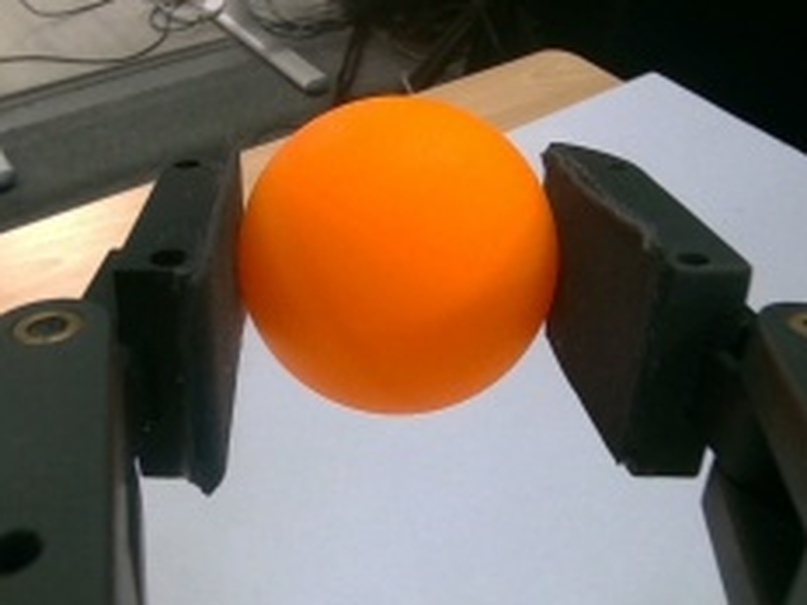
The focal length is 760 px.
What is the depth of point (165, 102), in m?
1.877
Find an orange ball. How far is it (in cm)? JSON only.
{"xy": [398, 255], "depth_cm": 9.6}
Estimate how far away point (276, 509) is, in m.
0.325
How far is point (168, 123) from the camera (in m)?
1.807
